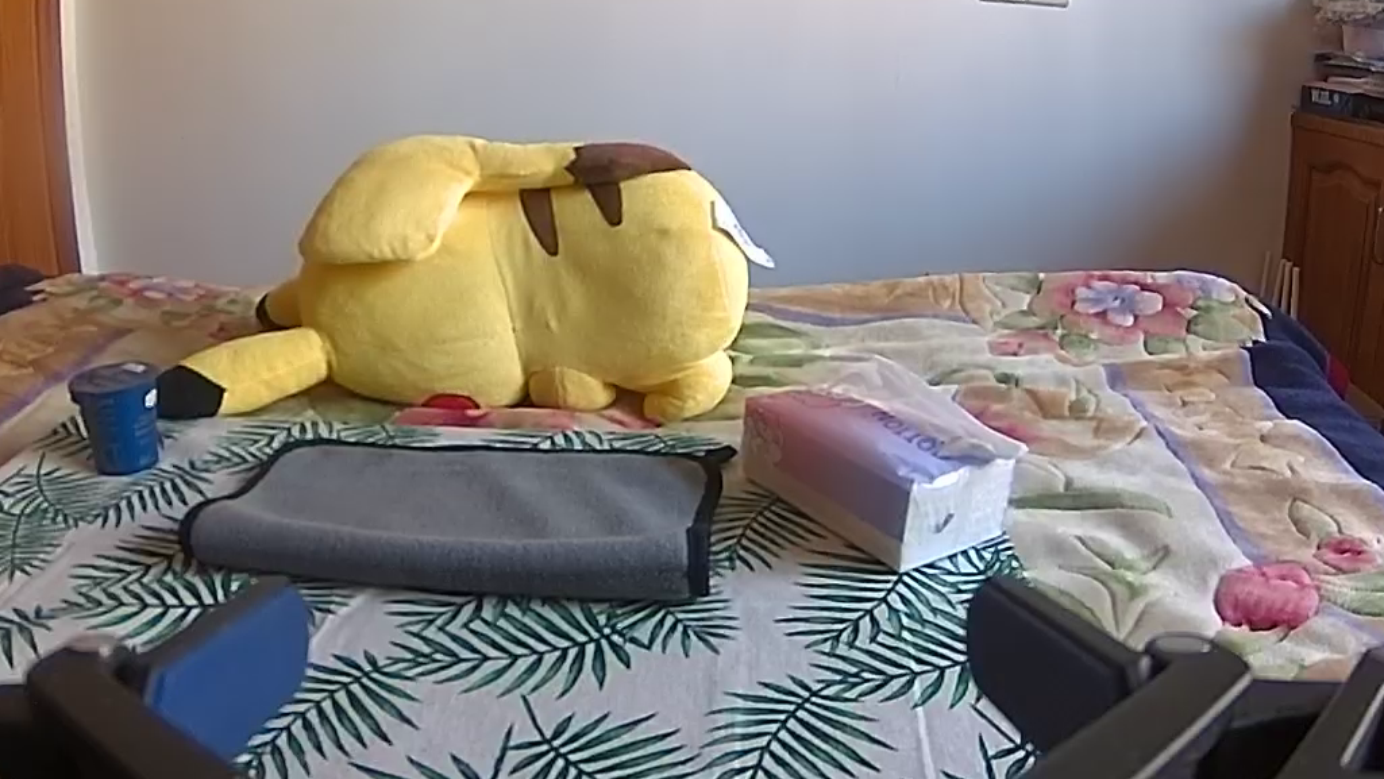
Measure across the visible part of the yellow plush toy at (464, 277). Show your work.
Physical size: about 20.8 cm
Opposite edges: (464, 395), (466, 138)
Size in pixels = sqrt((466 - 464)^2 + (395 - 138)^2) = 257 px
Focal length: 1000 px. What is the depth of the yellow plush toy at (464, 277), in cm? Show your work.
Distance from the camera = focal length * physical size / size in pixels = 1000 * 20.8 / 257 = 80.9 cm
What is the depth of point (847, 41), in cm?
163.8
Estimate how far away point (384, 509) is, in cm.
55.1
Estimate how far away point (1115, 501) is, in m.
0.60
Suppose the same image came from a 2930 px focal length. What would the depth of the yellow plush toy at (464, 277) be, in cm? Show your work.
Distance from the camera = focal length * physical size / size in pixels = 2930 * 20.8 / 257 = 237.1 cm
